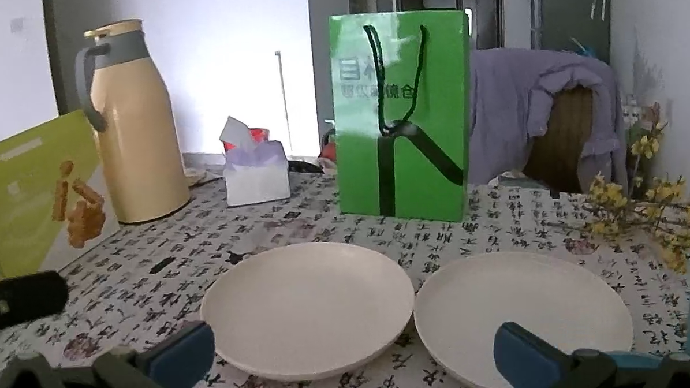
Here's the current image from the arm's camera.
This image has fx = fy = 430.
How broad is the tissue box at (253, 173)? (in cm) approximately 10.1 cm
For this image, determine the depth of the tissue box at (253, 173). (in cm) approximately 65.0 cm
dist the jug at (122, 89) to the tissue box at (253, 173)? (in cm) approximately 24.8 cm
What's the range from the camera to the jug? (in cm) approximately 55.6 cm
